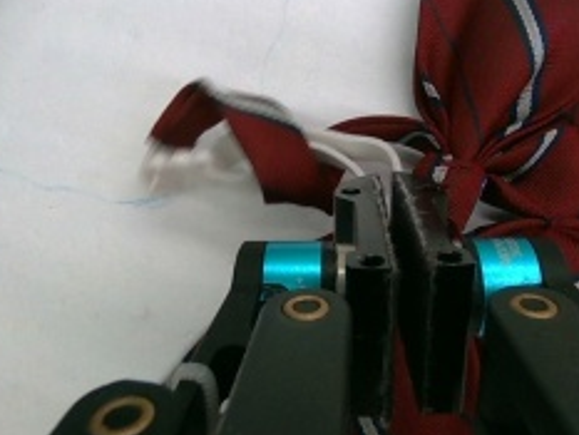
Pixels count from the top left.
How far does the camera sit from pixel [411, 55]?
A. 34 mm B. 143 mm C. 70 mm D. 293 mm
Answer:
B
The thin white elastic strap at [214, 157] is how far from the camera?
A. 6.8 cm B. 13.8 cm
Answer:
B
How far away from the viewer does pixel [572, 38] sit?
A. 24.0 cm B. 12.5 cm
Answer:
B
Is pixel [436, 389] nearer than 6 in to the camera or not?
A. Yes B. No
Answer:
A
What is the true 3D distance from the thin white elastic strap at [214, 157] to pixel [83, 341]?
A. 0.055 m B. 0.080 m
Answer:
A
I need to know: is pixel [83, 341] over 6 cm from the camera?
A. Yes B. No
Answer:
A
